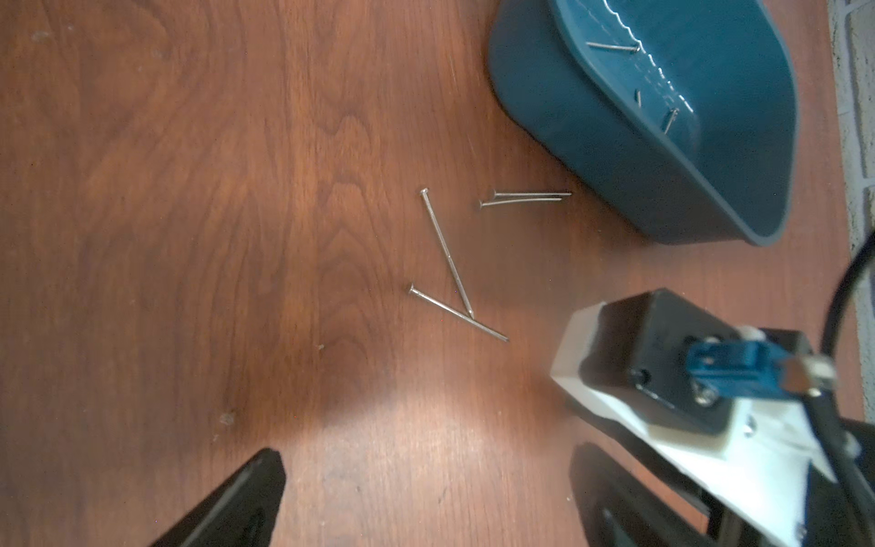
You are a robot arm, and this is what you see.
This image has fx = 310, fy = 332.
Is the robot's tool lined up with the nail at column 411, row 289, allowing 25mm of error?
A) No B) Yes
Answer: B
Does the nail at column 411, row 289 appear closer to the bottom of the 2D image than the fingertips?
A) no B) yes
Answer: A
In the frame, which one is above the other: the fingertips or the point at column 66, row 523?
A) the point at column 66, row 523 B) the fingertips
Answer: B
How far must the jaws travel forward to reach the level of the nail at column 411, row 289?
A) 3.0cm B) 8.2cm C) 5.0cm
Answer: B
